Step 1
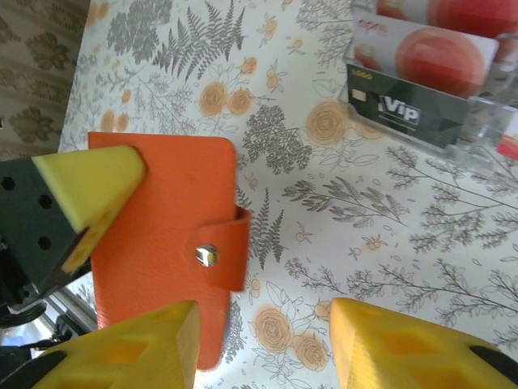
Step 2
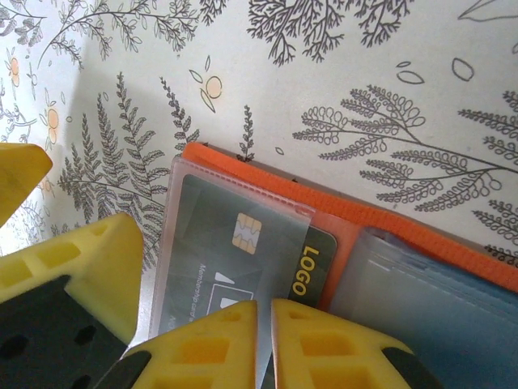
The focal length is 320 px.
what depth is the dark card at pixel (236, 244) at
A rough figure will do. 10cm
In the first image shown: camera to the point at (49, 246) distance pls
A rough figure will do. 13cm
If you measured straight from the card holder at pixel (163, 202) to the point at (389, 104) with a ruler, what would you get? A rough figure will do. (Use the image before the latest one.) 17cm
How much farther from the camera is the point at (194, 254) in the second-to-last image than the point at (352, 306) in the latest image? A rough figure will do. 6cm
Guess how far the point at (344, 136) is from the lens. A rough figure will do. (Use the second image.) 8cm
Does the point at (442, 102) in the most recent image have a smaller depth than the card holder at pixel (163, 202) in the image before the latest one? Yep
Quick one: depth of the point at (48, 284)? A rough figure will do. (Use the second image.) 8cm
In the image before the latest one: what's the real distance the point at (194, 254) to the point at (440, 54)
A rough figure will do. 18cm
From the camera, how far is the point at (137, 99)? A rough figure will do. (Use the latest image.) 13cm
